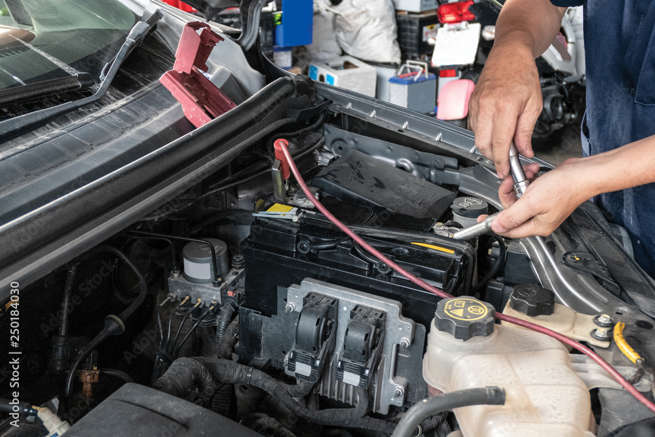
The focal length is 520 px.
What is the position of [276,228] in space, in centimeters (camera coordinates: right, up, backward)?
(-11, -2, -115)

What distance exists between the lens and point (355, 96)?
1686 millimetres

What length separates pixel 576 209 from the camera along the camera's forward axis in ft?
4.47

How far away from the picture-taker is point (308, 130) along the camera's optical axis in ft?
5.16

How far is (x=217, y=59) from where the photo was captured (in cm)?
163

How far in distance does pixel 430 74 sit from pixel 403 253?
4.07 meters

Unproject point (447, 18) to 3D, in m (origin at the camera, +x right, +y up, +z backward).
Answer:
(1.00, 1.68, -4.36)

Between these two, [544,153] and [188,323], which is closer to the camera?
[188,323]

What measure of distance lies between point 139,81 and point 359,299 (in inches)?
33.4

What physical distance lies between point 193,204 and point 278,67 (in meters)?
0.59

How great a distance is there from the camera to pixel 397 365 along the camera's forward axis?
1.08 metres

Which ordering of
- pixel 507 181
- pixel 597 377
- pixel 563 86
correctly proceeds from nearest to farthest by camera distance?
pixel 597 377, pixel 507 181, pixel 563 86

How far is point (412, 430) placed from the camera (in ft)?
2.23

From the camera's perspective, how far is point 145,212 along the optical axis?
1.02 m

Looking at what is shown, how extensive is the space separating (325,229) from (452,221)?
0.33 m

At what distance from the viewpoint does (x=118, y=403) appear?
33.4 inches

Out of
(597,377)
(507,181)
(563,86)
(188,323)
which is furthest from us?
(563,86)

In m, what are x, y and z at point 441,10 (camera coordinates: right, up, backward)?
(0.97, 1.76, -4.38)

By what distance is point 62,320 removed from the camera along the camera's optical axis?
115 centimetres

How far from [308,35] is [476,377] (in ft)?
13.2

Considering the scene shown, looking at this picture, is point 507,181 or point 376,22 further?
point 376,22

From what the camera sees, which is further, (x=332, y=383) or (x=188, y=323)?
(x=188, y=323)

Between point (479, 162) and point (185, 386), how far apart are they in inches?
38.6
